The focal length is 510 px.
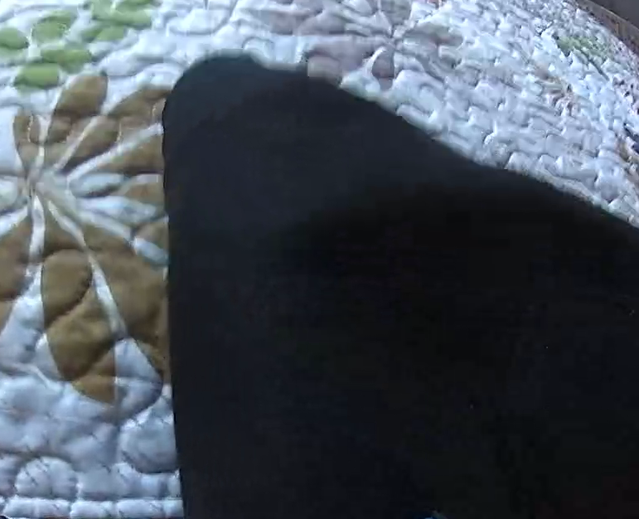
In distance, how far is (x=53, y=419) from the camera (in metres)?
0.12

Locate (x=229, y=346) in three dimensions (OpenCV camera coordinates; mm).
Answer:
(-24, 23, 132)

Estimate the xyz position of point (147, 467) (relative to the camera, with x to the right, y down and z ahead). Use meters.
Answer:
(-0.048, 0.058, 0.129)

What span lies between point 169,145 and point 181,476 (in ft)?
0.37

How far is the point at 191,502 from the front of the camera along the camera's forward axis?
123 mm

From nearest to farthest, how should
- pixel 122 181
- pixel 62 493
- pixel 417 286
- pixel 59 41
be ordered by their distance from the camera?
pixel 62 493 → pixel 417 286 → pixel 122 181 → pixel 59 41

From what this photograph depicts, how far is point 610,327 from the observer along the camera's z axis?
0.17 m

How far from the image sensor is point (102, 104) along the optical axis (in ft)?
0.60

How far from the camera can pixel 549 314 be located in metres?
0.16

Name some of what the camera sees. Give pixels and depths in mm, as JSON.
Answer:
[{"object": "black pants", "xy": [423, 341], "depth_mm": 143}]

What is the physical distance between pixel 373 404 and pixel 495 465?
0.04 meters

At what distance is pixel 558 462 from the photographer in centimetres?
14.3

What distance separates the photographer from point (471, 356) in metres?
0.15

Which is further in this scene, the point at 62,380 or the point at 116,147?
the point at 116,147

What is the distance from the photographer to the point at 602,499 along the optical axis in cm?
14.3

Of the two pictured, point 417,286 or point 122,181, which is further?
point 122,181

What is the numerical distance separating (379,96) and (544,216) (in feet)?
0.41

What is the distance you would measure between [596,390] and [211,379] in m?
0.13
